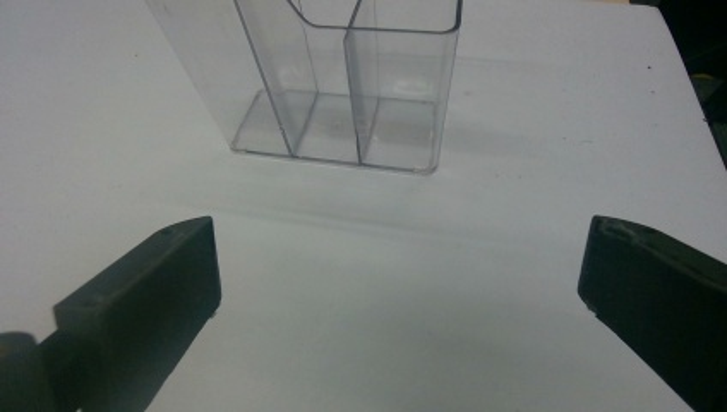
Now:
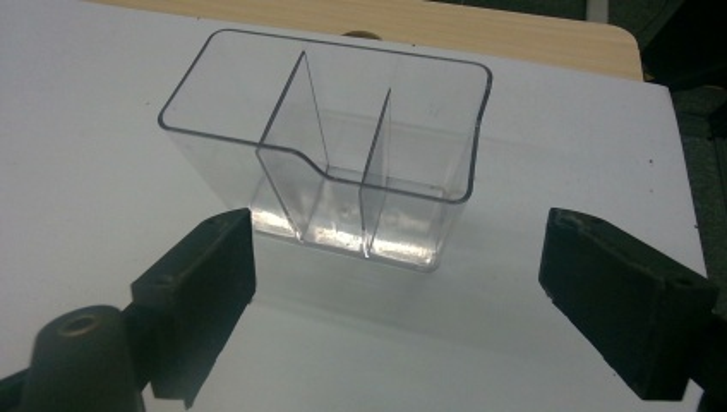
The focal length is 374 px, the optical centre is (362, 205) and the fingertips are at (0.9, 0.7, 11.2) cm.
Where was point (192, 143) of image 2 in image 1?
[169, 2]
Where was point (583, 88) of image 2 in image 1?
[572, 13]
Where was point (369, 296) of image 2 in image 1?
[365, 200]
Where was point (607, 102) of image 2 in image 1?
[598, 22]
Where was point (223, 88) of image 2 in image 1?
out of view
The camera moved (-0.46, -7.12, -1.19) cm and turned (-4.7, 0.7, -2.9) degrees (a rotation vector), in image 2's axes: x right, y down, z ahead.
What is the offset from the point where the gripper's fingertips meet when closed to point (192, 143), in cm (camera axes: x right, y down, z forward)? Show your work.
Same point in image 1: (169, 2)
Lens distortion: small
Corrected for the turn = (169, 2) rotated by (4.7, -0.7, 2.9) degrees = (165, -52)
Shift in y = -52 - 143 = -195 px
Pixels from centre = -52 - 205 = -257 px
Depth = (focal length * move down - pixels from centre * move ahead) / shift = (374 * (-7.12) - (-257) * (-1.19)) / (-195) = (-2662.88 - 305.83) / (-195) = -2968.71 / (-195) = 15.2 cm
Right of the camera = (x - centre x) * depth / focal length = (192 - 362) * 15.2 / 374 = -6.9 cm
Down from the camera = (y - centre y) * depth / focal length = (143 - 205) * 15.2 / 374 = -2.5 cm
Offset = (right, down, depth) - fingertips = (-6.9, -2.5, 15.2) - (0.9, 0.7, 11.2) = (-7.8, -3.2, 4.0) cm
Is that point where the fingertips would close? no
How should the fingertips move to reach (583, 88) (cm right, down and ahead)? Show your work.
Same point in image 1: (572, 13)
Lens distortion: small
Corrected for the turn = (572, 13) rotated by (4.7, -0.7, 2.9) degrees = (586, -15)
Shift in y = -15 - 88 = -103 px
Pixels from centre = -15 - 205 = -220 px
Depth = (focal length * move down - pixels from centre * move ahead) / shift = (374 * (-7.12) - (-220) * (-1.19)) / (-103) = (-2662.88 - 261.8) / (-103) = -2924.68 / (-103) = 28.4 cm
Right of the camera ~ 17.0 cm
Down from the camera ~ -8.9 cm
Offset = (right, down, depth) - fingertips = (17.0, -8.9, 28.4) - (0.9, 0.7, 11.2) = (16.1, -9.6, 17.2) cm
Is that point where the fingertips would close? no
